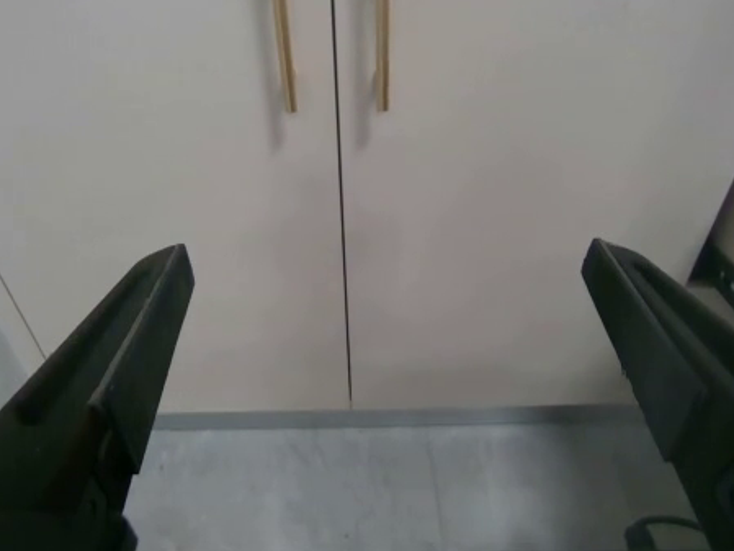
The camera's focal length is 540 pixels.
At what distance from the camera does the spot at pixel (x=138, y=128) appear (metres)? 0.491m or so.
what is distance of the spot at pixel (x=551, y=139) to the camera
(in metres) Roughly 0.518m from the viewpoint.
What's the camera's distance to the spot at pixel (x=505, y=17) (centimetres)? I'd say 44.5cm.
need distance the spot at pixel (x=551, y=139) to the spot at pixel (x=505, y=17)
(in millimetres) 128mm or so.
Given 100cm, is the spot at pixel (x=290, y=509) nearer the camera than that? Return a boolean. True
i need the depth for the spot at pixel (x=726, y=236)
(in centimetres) Roughly 59.5cm.
